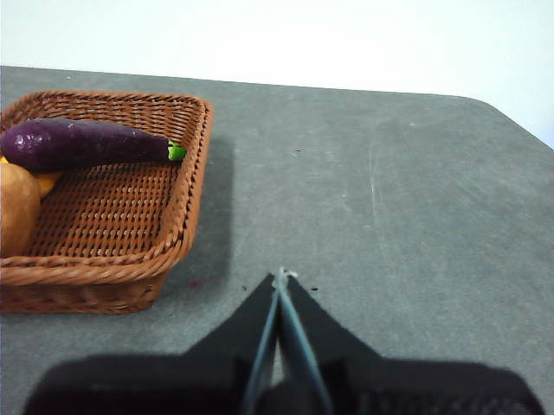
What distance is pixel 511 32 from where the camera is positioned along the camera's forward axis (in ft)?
2.215

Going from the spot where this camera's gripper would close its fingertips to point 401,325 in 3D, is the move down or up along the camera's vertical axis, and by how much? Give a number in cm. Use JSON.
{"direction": "down", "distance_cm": 5.8}

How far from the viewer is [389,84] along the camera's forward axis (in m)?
0.724

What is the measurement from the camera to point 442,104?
708 mm

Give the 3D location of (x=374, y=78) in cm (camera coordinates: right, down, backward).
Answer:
(16.6, -23.5, -71.7)

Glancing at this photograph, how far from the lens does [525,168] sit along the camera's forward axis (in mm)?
504

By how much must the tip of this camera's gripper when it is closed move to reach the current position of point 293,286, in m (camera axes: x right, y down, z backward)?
(0.003, -0.002, 0.018)

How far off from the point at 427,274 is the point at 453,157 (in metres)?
0.248

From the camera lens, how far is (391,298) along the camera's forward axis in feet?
0.964

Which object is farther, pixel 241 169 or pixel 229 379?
pixel 241 169

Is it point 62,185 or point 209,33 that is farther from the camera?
point 209,33

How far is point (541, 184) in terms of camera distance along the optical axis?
18.47 inches

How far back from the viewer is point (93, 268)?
0.208m

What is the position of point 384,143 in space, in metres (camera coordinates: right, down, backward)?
(0.137, -0.085, -0.531)

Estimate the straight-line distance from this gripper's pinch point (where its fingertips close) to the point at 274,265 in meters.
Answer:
0.181

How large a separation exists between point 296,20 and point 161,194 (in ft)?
1.457

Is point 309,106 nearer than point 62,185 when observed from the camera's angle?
No

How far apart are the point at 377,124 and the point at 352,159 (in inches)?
5.39

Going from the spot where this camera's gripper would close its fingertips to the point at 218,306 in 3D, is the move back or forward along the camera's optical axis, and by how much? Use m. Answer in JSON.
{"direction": "forward", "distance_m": 0.140}

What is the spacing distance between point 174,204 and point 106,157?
94 mm

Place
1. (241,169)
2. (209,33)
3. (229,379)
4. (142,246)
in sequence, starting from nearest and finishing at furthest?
(229,379) → (142,246) → (241,169) → (209,33)

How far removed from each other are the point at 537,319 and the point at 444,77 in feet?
1.793

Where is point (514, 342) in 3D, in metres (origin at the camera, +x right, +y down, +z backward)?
(0.159, 0.094, -0.269)

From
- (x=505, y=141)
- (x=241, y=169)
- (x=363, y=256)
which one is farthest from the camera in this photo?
(x=505, y=141)

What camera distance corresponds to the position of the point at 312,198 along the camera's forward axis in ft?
1.315

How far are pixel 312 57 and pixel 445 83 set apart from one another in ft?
0.826

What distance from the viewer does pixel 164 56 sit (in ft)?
2.232
